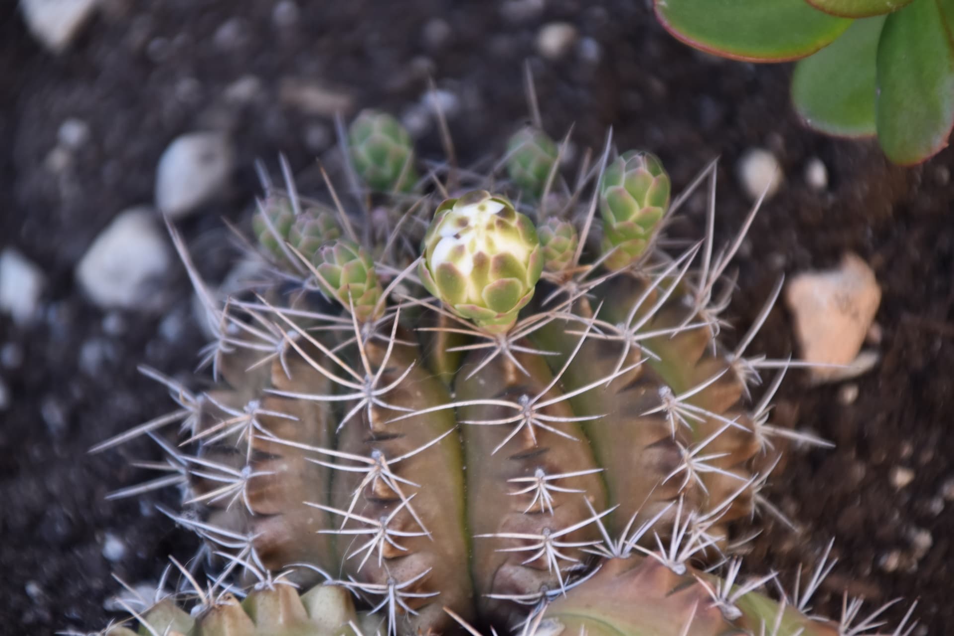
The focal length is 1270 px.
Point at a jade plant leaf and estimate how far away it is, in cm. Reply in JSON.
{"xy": [840, 83], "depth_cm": 17.4}
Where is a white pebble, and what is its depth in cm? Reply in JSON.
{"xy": [834, 317], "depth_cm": 20.3}
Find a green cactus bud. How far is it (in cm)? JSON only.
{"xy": [481, 259], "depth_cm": 13.5}
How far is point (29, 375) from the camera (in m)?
0.208
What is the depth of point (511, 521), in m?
0.150
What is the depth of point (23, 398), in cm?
20.7
